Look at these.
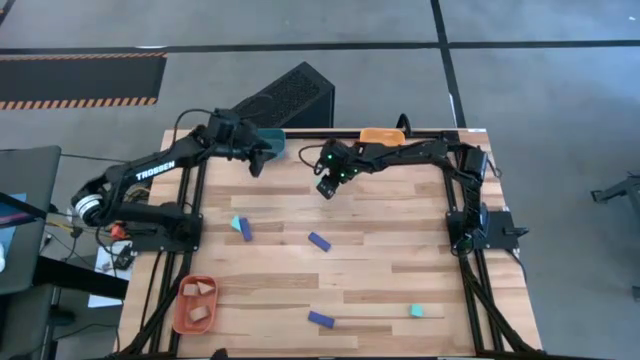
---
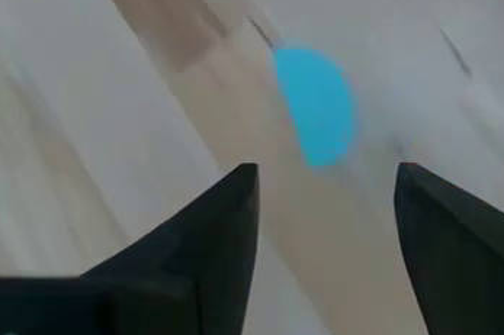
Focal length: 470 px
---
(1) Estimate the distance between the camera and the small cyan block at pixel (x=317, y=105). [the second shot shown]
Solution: ~162 mm
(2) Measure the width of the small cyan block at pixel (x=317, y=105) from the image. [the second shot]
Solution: ~22 mm
